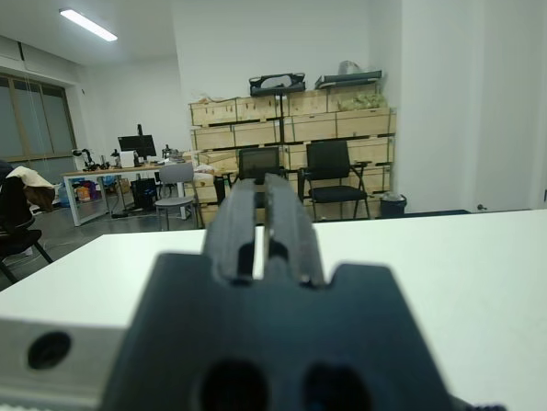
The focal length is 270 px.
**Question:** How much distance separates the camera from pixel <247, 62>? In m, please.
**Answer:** 2.590

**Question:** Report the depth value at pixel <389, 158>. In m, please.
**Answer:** 2.541

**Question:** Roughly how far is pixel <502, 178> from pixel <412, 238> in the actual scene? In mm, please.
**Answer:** 2412

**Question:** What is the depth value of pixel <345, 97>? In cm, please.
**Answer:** 253.2

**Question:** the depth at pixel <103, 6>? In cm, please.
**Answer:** 262.6

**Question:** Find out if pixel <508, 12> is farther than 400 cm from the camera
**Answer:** no

